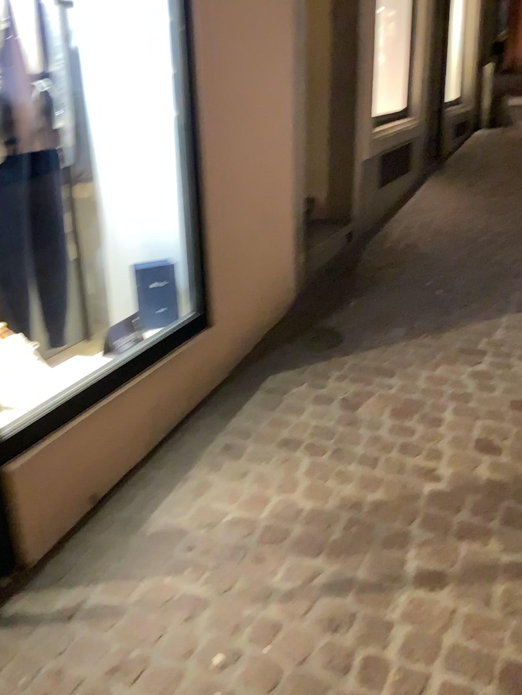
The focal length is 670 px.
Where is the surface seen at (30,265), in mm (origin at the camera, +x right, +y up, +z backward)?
(-877, 311, -2527)

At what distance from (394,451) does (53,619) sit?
120 centimetres

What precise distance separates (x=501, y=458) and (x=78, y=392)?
1393 millimetres

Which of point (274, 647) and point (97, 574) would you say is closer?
point (274, 647)

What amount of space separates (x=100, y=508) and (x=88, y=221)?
6.53 ft

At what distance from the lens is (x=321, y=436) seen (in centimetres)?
243

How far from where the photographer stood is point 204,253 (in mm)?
2647

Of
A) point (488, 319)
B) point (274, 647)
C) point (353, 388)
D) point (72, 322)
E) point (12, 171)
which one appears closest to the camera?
point (274, 647)

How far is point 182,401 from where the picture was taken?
2567mm

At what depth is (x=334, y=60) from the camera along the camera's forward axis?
4.28 meters

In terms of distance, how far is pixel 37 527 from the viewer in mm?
1854

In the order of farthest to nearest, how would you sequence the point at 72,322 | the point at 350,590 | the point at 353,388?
the point at 72,322 > the point at 353,388 > the point at 350,590

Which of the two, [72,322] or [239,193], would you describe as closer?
[239,193]

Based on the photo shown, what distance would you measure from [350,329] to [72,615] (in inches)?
79.3

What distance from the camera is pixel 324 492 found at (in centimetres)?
212

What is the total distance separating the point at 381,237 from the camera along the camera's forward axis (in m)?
4.67

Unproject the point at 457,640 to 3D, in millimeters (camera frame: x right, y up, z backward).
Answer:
(455, -681, -1592)

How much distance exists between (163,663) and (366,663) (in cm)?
46

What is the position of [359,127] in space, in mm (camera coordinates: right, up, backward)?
(666, 1493, -4488)

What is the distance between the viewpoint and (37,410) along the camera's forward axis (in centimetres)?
187

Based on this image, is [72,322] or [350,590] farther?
[72,322]

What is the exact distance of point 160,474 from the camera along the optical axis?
7.33ft

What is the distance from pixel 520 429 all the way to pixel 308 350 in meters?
1.03
